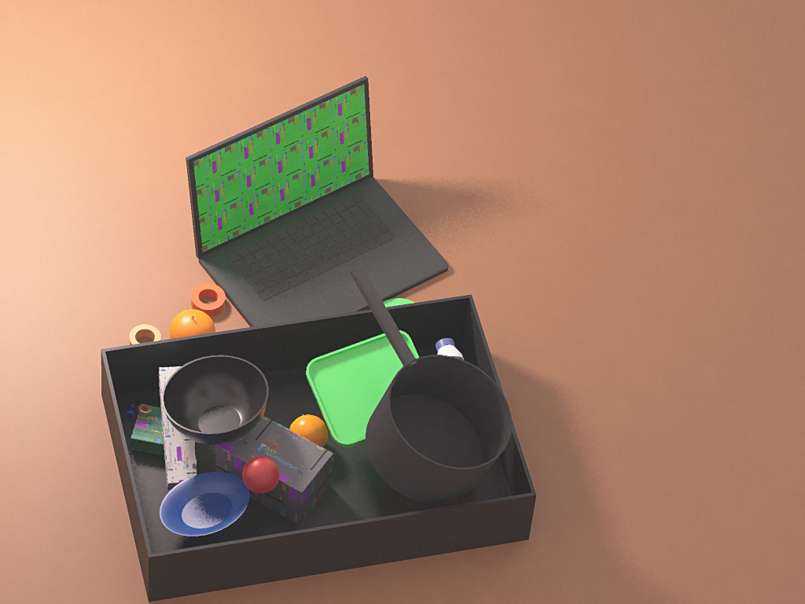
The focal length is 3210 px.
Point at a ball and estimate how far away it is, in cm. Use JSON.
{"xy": [260, 474], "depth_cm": 486.5}
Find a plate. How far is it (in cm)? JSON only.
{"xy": [204, 503], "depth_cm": 492.2}
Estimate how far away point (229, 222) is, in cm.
527.4
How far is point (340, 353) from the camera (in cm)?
504.4
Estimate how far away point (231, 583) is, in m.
4.88
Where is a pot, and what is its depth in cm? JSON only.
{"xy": [433, 419], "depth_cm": 497.7}
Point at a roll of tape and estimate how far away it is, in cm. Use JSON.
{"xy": [211, 292], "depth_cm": 523.9}
